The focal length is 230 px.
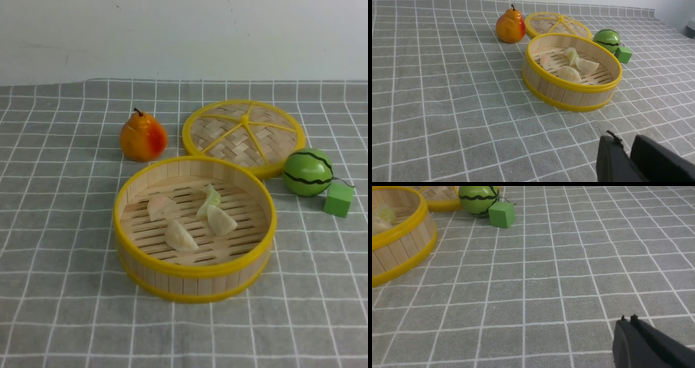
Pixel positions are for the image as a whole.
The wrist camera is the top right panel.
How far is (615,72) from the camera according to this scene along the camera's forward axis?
0.530m

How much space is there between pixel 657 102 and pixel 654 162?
1.817ft

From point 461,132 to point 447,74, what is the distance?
6.41 inches

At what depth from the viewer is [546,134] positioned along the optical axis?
423 millimetres

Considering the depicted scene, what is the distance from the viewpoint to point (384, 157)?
327 millimetres

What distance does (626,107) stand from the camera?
541 millimetres

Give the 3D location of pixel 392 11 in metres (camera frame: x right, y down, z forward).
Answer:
(-0.391, -0.219, 0.648)

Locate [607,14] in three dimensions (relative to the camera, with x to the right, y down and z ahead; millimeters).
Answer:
(329, -338, 1040)

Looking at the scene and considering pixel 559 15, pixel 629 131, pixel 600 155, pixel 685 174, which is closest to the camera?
pixel 685 174

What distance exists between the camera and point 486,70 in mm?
531

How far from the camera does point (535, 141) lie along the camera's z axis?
405 mm

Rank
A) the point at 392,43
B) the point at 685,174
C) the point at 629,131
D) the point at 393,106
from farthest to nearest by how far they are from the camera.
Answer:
the point at 392,43 > the point at 629,131 > the point at 393,106 > the point at 685,174

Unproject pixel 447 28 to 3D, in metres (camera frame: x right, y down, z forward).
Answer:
(-0.237, -0.173, 0.645)

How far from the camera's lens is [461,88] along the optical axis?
1.531ft

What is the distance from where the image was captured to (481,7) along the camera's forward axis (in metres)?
0.748

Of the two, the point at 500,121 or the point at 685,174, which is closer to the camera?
the point at 685,174

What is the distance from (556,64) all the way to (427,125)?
310 millimetres

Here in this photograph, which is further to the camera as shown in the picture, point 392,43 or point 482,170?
point 392,43

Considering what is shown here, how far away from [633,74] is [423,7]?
64.1cm

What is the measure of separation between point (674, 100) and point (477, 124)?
1.675ft

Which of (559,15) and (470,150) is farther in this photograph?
(559,15)

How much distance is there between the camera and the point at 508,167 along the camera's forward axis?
0.354 metres

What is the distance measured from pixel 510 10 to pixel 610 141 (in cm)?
55.2
